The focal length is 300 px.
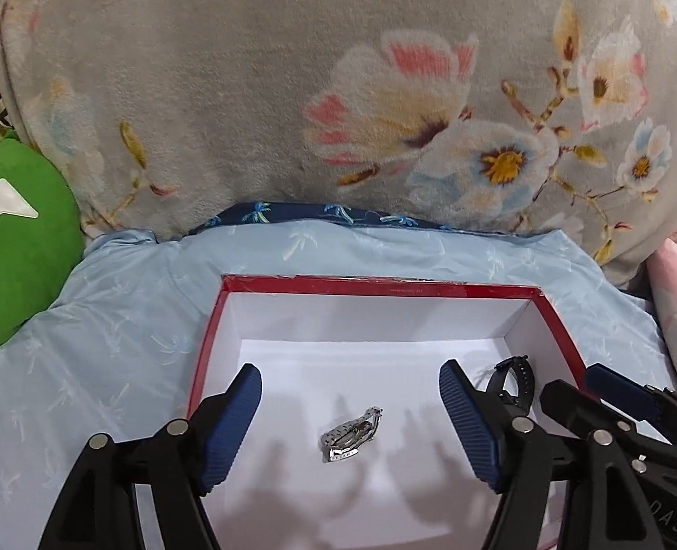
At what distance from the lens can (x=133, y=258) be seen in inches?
13.55

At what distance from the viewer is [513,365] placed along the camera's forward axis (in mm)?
273

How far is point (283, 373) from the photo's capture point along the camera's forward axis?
280 mm

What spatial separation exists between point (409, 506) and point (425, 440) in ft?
0.218

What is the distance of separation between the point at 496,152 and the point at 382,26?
21.3 cm

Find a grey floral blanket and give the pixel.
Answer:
(349, 113)

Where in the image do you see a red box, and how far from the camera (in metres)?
[378, 287], 0.264 metres

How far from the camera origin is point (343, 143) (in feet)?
1.064

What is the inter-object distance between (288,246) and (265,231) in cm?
3.8

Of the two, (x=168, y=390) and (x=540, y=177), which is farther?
(x=540, y=177)

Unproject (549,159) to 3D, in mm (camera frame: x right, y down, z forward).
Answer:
(293, -166, 325)

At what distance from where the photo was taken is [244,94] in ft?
0.865

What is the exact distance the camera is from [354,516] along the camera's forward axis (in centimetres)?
18.3

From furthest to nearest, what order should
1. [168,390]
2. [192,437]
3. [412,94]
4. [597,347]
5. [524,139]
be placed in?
[597,347], [524,139], [412,94], [168,390], [192,437]

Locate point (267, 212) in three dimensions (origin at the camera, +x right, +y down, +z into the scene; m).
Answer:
(-0.091, -0.079, 0.372)

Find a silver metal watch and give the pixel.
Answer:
[351, 437]

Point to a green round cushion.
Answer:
(0,246)

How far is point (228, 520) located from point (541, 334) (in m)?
0.348

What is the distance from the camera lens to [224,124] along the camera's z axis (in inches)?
11.43

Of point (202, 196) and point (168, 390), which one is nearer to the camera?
point (168, 390)

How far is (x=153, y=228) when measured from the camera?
0.391 metres
